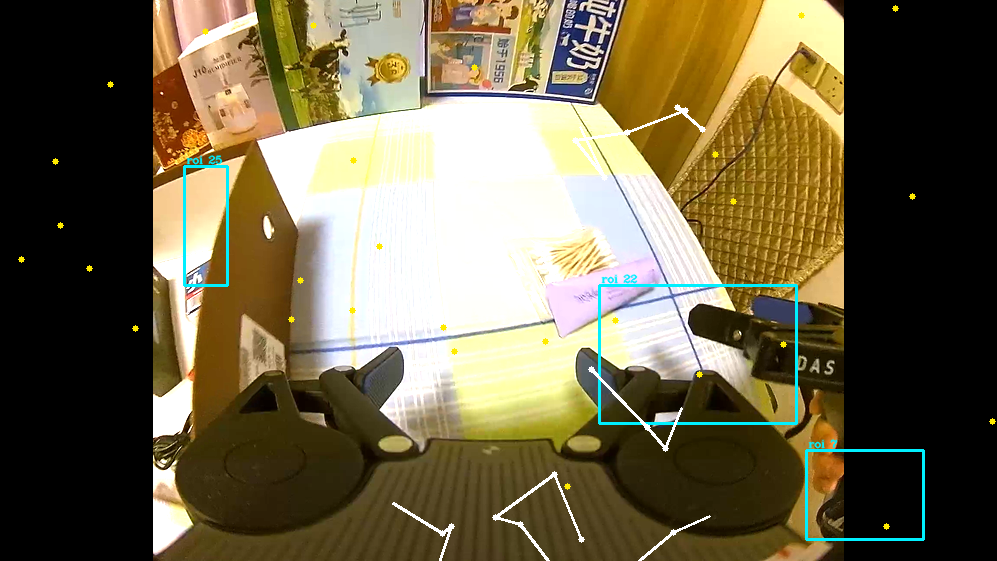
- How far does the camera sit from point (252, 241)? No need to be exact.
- about 0.18 metres
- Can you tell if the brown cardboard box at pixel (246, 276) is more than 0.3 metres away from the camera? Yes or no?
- no
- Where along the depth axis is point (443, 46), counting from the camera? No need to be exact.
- about 0.36 metres
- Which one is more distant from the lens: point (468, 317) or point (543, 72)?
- point (543, 72)
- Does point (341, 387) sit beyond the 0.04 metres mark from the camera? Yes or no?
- yes
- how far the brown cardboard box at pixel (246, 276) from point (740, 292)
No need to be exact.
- about 0.88 metres
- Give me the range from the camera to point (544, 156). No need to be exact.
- about 0.38 metres
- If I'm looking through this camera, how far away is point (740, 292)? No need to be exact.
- about 0.60 metres
